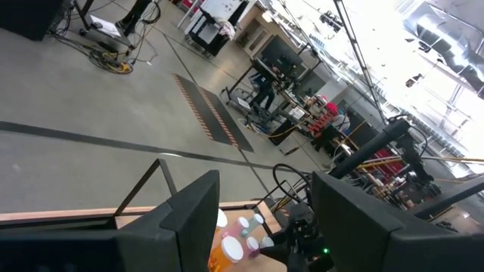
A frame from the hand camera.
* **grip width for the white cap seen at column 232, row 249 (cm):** 4.6
